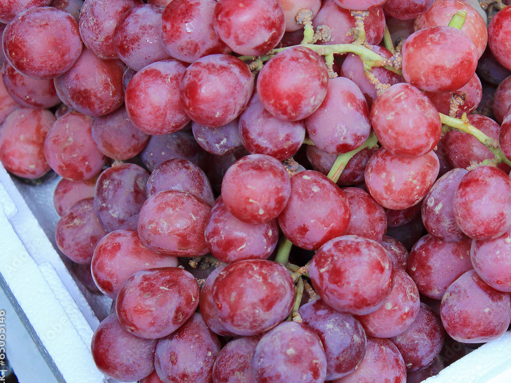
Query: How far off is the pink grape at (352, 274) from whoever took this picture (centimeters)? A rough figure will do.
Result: 23
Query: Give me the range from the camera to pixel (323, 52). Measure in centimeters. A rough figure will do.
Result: 25
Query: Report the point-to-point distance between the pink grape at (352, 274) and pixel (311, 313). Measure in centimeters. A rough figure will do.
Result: 2
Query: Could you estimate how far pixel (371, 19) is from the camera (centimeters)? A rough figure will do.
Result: 25
